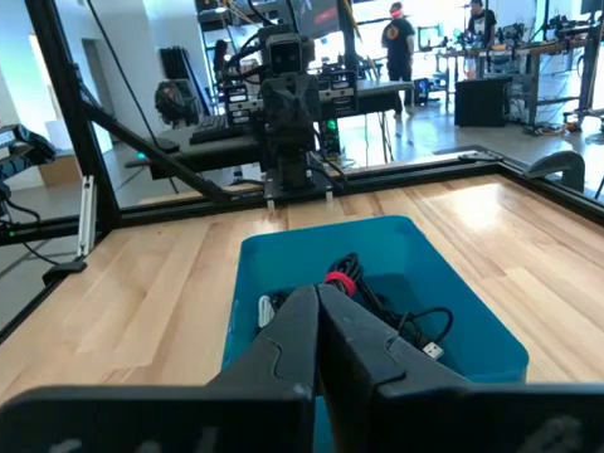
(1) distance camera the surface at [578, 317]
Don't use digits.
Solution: Three hundred sixty-four millimetres.
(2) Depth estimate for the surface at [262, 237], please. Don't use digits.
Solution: Four hundred fifty-two millimetres.
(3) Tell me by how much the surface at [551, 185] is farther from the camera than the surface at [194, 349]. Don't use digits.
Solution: Two hundred forty-two millimetres.
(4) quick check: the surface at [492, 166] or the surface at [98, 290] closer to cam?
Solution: The surface at [98, 290].
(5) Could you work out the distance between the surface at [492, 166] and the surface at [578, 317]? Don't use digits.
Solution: Four hundred fifty-seven millimetres.
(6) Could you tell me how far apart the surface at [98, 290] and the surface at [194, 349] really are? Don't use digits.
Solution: Two hundred nineteen millimetres.
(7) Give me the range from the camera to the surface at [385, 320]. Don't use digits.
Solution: Three hundred seventy-two millimetres.
